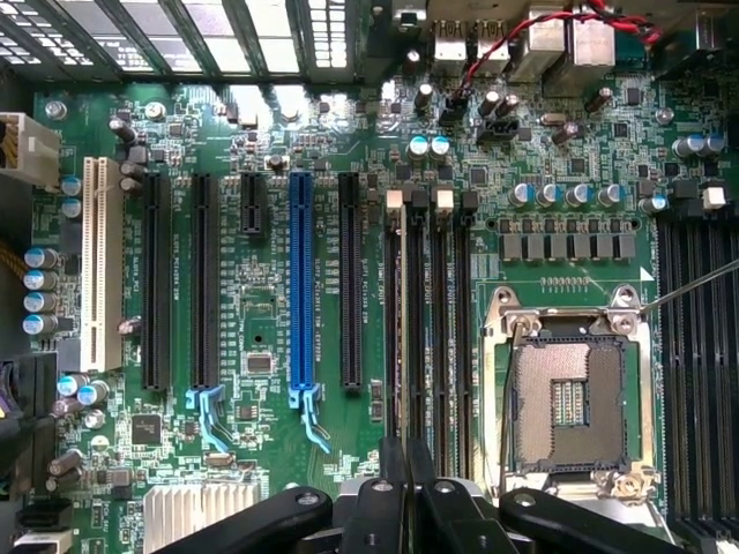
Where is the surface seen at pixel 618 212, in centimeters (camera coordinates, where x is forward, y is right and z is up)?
(20.6, 11.4, 3.2)

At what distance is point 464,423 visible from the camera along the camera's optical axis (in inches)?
7.79

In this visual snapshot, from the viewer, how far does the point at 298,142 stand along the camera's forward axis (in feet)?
0.661

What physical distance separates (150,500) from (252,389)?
6.0 cm

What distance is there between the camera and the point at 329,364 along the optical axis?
19.8 cm

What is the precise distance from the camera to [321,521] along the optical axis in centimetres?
8.9

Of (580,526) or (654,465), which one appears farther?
(654,465)

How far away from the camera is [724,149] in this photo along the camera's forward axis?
0.686 ft

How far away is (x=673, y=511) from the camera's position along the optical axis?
201mm

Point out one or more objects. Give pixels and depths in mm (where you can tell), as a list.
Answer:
- red wire [521,25]
- green motherboard [278,486]
- empty CPU socket [568,398]: 200 mm

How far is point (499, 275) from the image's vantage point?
203 mm

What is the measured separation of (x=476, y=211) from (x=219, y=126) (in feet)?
0.386

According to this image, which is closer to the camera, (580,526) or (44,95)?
(580,526)

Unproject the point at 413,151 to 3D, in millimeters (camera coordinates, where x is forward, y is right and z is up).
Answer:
(195, 20, 56)

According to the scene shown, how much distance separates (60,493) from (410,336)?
162 mm

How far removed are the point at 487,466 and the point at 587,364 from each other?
0.063 meters

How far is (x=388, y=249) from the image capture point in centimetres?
20.0
